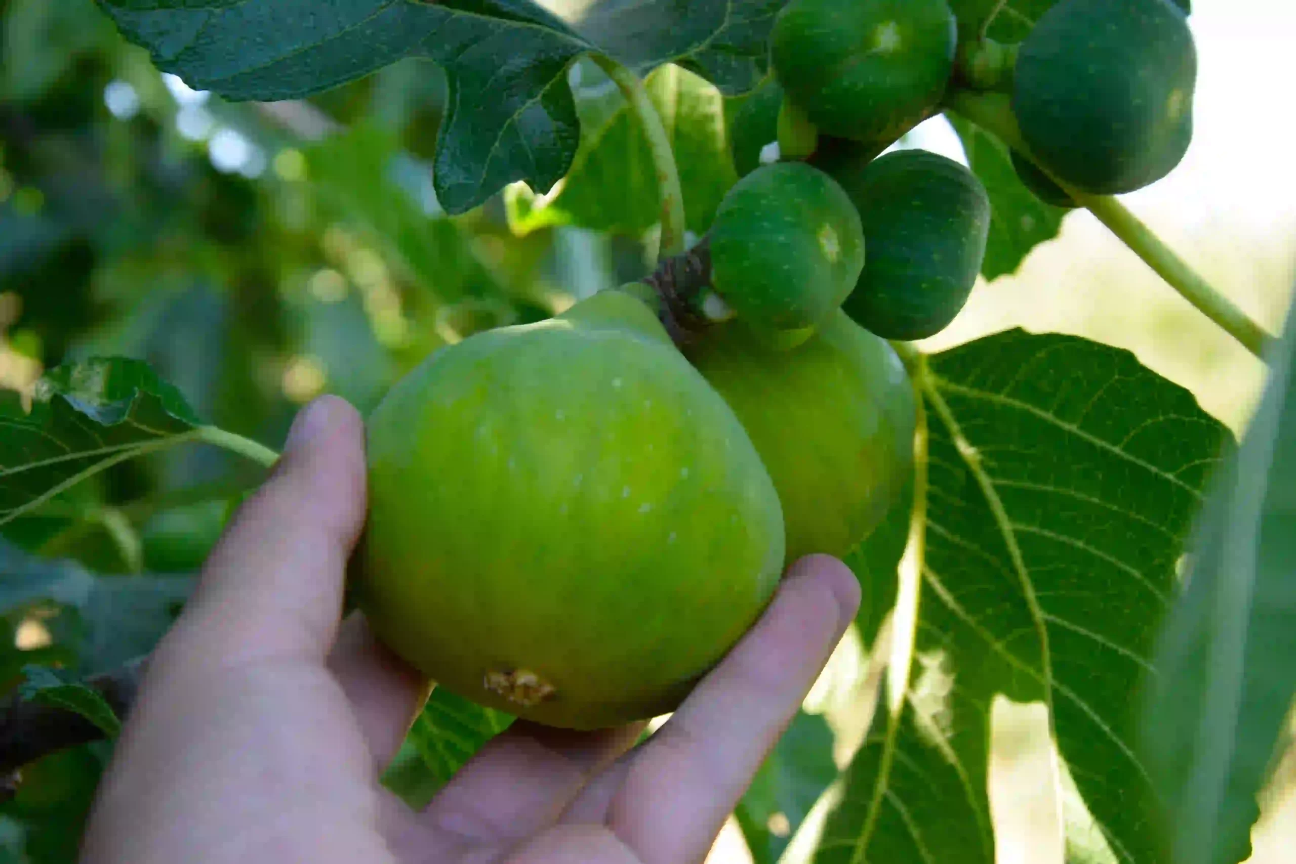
depth to point (x=661, y=384): 28.0cm
the fig at (x=565, y=520) or point (x=1094, y=581) farther away: point (x=1094, y=581)
Distance (the fig at (x=565, y=520), point (x=1094, y=581)): 12.7cm
camera-to-point (x=822, y=431) distance: 30.7cm
straight-line distance point (x=661, y=384) to point (x=822, y=431): 3.8cm
depth of point (x=478, y=449): 27.4cm
